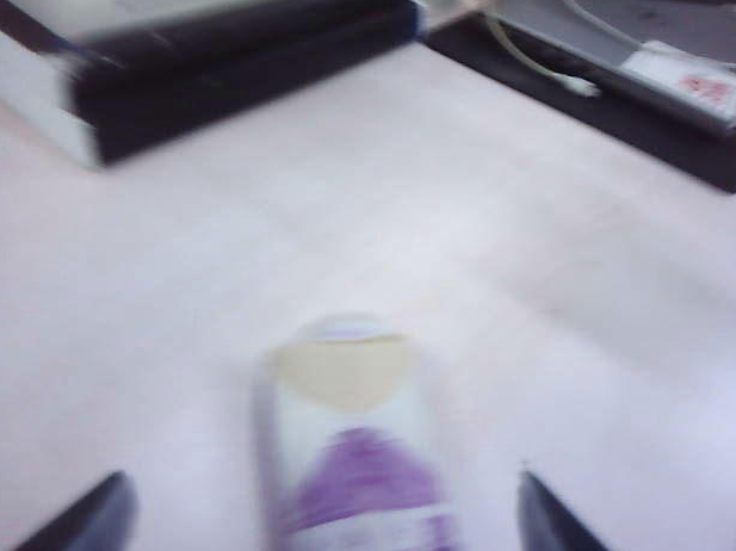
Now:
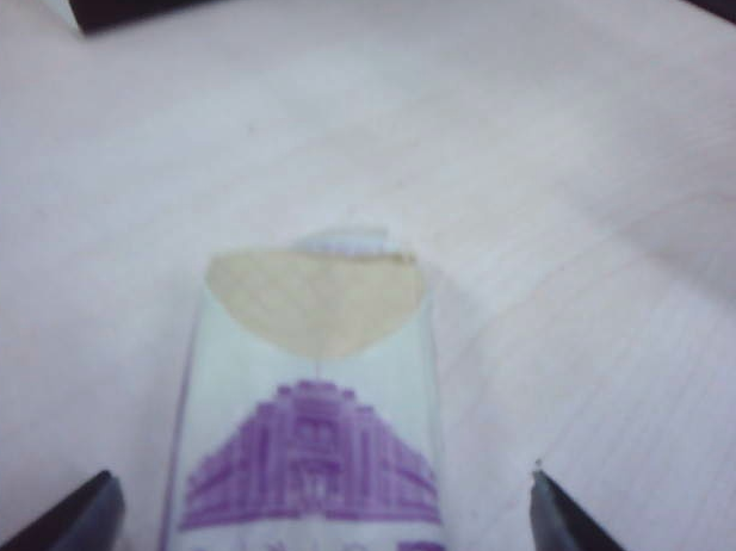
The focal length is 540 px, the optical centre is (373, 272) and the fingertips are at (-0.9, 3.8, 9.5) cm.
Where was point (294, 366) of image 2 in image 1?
[341, 417]
